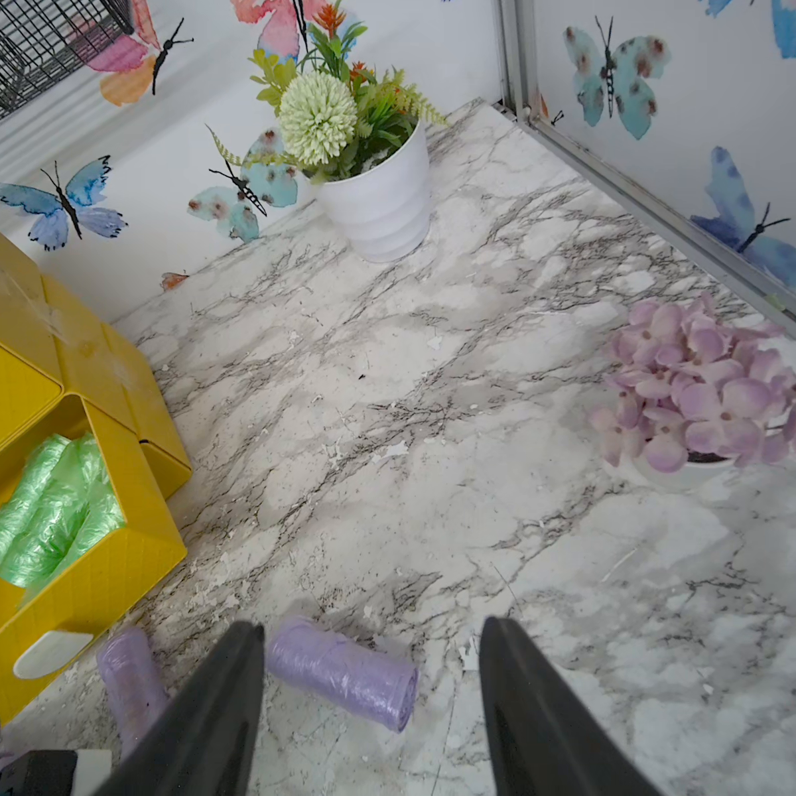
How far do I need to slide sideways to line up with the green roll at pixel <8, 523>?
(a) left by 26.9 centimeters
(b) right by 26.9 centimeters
(a) left by 26.9 centimeters
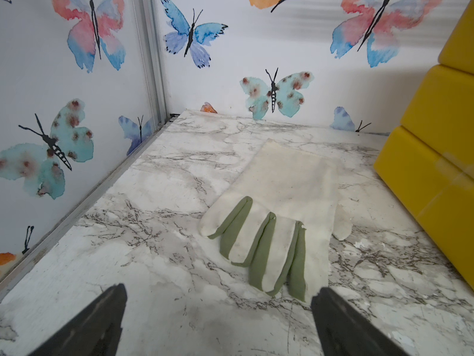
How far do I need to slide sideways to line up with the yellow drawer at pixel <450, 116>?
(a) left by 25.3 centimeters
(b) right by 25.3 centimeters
(b) right by 25.3 centimeters
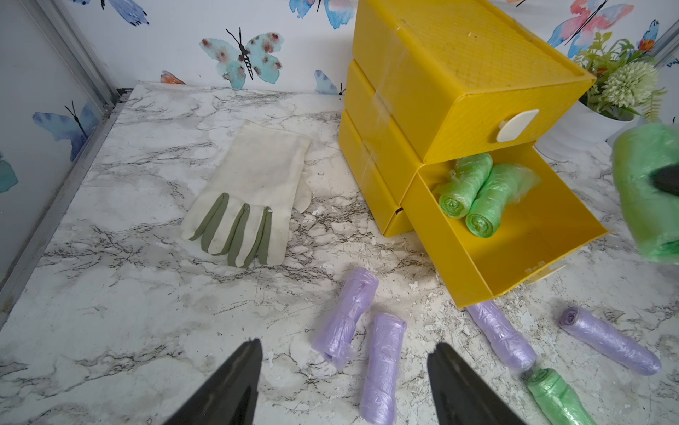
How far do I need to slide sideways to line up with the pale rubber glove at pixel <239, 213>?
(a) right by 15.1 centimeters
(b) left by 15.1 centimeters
(b) left by 15.1 centimeters
